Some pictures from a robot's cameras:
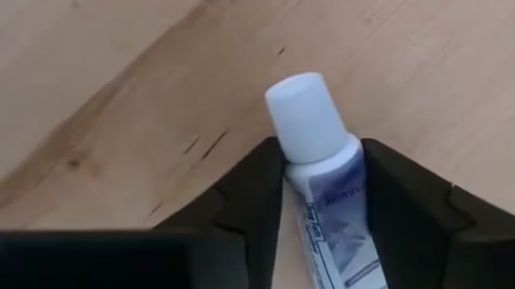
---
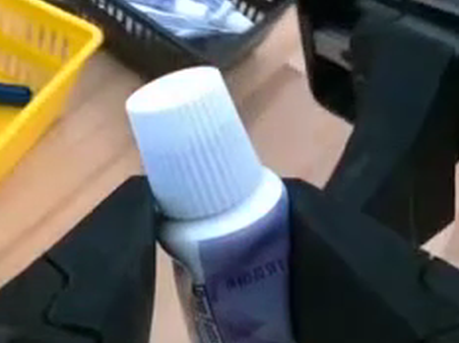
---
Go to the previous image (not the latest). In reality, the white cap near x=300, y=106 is 1.6 cm wide.
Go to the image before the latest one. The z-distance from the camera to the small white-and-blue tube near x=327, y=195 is 9.4 cm.
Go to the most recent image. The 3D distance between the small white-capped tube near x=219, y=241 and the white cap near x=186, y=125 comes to 1.7 cm.
